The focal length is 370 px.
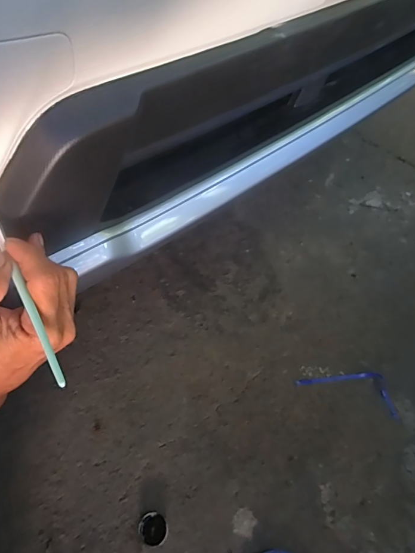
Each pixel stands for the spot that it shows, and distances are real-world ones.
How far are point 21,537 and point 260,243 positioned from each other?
2.332ft

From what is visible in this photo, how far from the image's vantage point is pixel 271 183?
1.037 meters

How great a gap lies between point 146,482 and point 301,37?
1.989ft

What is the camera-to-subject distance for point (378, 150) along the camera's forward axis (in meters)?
1.166

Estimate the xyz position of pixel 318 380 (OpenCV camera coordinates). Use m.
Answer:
(0.201, 0.193, 0.702)

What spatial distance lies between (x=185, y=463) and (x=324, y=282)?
47.7 cm

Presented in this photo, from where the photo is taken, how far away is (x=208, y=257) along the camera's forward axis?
2.786 ft

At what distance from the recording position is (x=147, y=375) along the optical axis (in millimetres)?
663

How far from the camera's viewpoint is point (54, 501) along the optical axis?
20.85 inches

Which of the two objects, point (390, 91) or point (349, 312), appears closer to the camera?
point (390, 91)

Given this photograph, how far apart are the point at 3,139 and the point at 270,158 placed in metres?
0.360

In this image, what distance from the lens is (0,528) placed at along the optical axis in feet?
1.639

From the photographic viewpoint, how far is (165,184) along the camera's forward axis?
445 mm

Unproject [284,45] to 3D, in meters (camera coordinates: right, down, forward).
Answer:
(0.070, -0.214, 0.362)

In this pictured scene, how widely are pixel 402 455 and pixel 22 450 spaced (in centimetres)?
61.6

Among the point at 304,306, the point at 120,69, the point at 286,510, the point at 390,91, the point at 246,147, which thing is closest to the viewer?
the point at 120,69

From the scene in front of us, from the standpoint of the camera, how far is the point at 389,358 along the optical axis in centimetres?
74.1

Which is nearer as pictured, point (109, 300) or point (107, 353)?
point (107, 353)

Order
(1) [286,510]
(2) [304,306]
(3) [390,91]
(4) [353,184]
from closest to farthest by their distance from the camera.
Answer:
(1) [286,510] → (3) [390,91] → (2) [304,306] → (4) [353,184]

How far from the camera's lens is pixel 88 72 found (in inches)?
9.88

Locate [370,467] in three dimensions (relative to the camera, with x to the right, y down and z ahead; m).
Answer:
(0.258, 0.306, 0.615)

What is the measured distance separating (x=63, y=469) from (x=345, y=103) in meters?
0.721

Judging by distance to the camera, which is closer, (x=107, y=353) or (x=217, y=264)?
(x=107, y=353)
